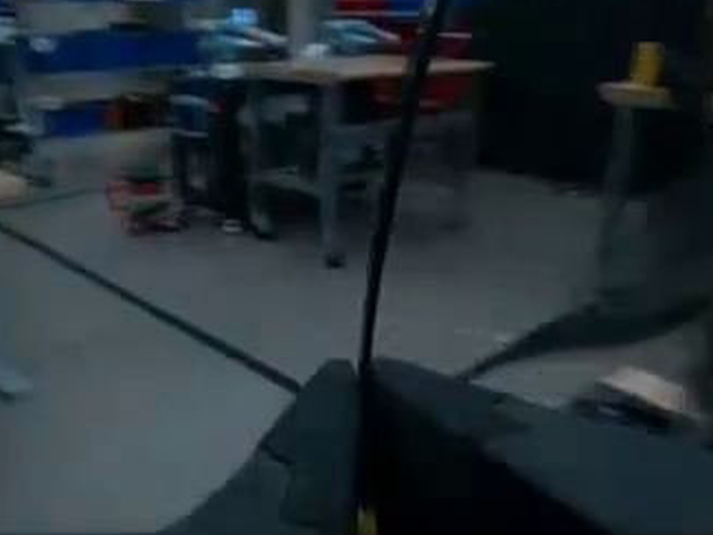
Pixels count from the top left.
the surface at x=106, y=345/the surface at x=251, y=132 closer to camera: The surface at x=106, y=345.
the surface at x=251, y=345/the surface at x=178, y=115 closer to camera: The surface at x=251, y=345.
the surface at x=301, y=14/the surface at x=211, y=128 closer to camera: The surface at x=211, y=128.
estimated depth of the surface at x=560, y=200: 5.1 m.
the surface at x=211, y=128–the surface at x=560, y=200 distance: 2.5 m.
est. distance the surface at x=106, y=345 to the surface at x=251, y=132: 1.7 m.
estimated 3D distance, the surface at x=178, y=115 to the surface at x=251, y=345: 2.0 m.
